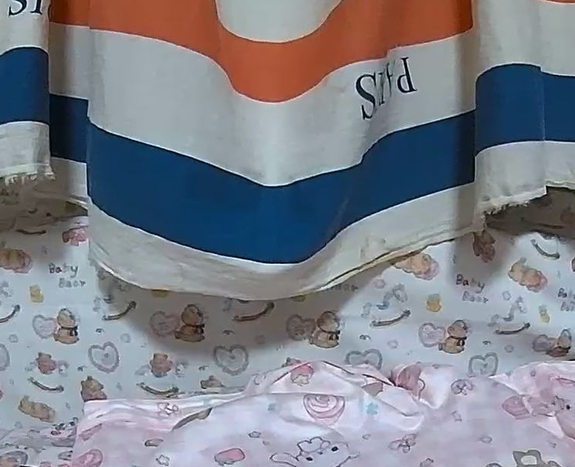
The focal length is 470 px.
The spot at pixel <232, 191> lies at roughly 0.34 m from the camera.
The estimated depth of the spot at pixel <494, 362> from the camera is 0.45 m.
Of the spot at pixel <295, 45> and the spot at pixel <197, 112>, the more remote from the camera is the spot at pixel <295, 45>.
